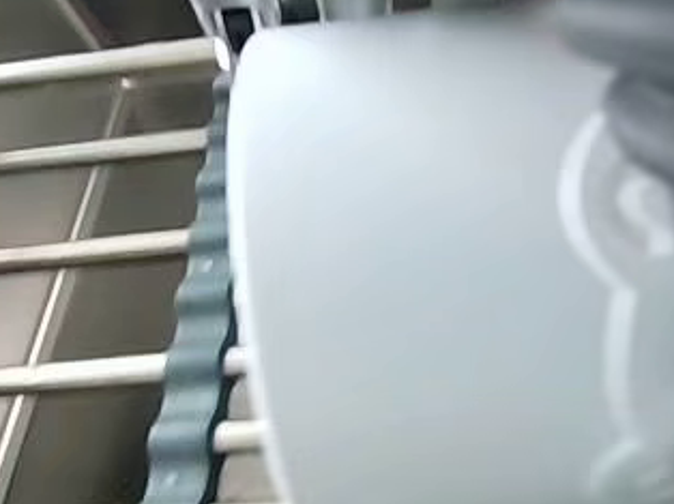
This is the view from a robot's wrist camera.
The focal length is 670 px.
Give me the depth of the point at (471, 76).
That's 82 mm.
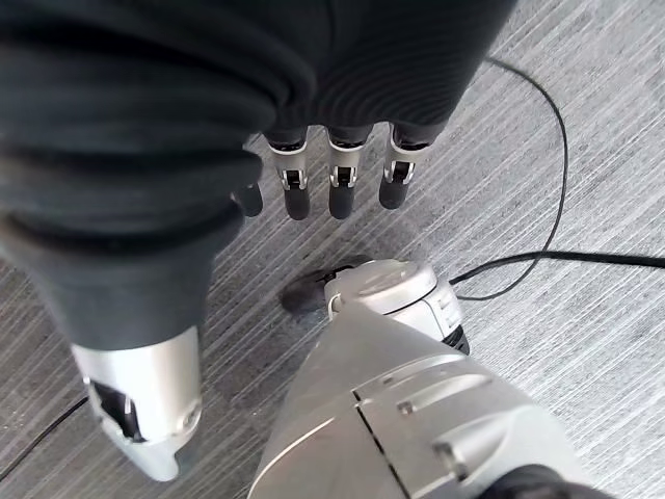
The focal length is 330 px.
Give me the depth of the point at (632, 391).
That's 616 mm.
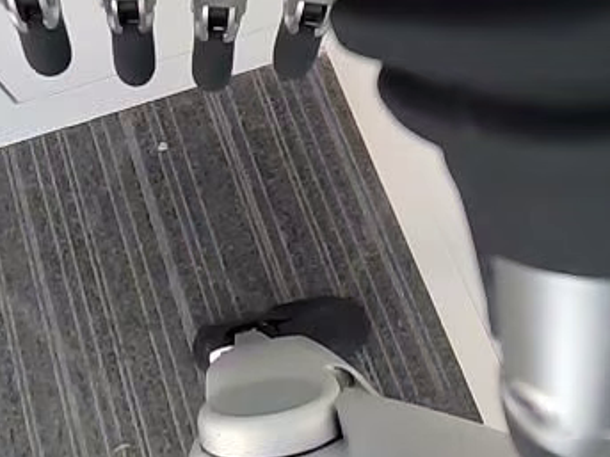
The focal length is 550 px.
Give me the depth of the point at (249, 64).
That's 649 mm.
